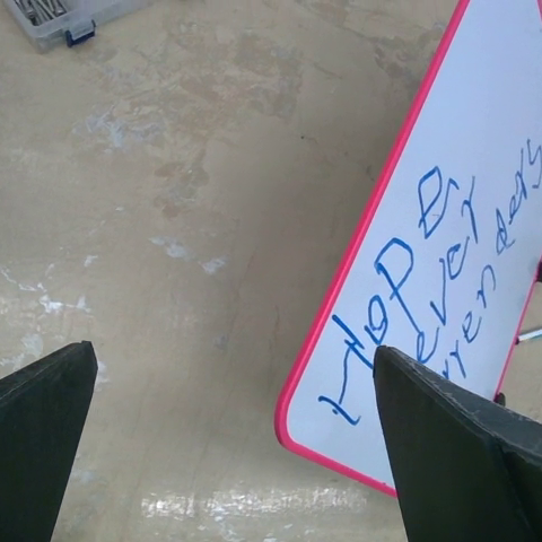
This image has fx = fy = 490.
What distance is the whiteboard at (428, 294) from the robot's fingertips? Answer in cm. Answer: Roughly 23.5 centimetres
